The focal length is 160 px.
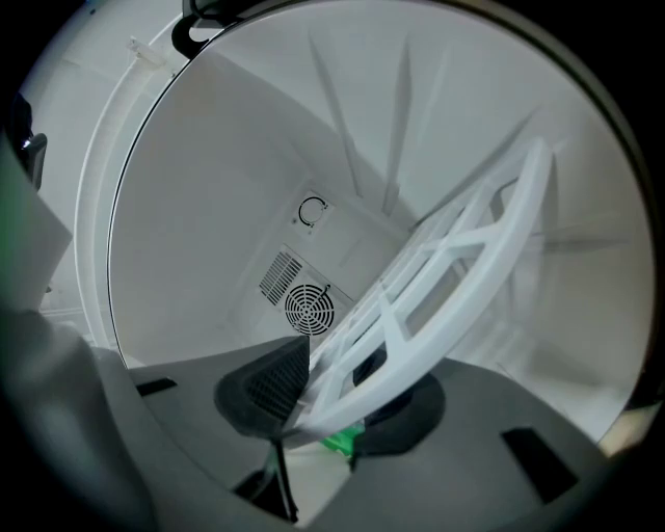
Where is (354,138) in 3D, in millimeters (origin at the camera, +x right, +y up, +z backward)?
(14, 78, -85)

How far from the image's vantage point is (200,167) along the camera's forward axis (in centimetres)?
10.3

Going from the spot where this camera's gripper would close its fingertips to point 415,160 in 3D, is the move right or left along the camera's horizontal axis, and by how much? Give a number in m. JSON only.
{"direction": "right", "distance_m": 0.051}

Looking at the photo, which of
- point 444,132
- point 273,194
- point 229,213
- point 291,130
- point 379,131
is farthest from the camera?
point 273,194

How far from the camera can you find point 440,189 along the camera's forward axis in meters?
0.07

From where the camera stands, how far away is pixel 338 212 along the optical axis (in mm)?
220

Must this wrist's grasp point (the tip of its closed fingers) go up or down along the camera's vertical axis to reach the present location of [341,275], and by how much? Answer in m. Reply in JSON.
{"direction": "up", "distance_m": 0.032}

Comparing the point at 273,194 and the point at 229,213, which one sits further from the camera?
the point at 273,194

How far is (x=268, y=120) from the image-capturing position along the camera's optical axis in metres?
0.11

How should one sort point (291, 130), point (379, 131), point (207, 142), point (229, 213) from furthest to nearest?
point (229, 213)
point (291, 130)
point (207, 142)
point (379, 131)

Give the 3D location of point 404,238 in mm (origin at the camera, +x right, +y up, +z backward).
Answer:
(93, 29, -191)

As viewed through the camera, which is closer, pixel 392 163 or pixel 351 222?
pixel 392 163

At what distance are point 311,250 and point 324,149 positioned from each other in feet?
0.46

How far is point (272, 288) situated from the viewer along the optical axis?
0.824ft

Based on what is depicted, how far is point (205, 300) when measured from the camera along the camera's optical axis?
0.692ft

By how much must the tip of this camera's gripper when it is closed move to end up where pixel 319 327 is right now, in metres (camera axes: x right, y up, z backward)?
(-0.012, -0.045, -0.114)

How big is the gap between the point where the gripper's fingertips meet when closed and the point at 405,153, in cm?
12.5

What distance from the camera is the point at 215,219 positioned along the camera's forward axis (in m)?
0.15

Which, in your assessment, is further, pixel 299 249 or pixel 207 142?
pixel 299 249

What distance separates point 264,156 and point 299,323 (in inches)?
8.95

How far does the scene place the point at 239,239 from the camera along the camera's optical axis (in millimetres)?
205

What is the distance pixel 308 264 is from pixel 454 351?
0.25 meters

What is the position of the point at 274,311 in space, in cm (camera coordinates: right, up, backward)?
(-9.8, -8.5, -25.1)

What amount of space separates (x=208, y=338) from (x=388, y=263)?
0.34m

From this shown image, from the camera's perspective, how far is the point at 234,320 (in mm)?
279

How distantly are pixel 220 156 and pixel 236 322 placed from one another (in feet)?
0.96
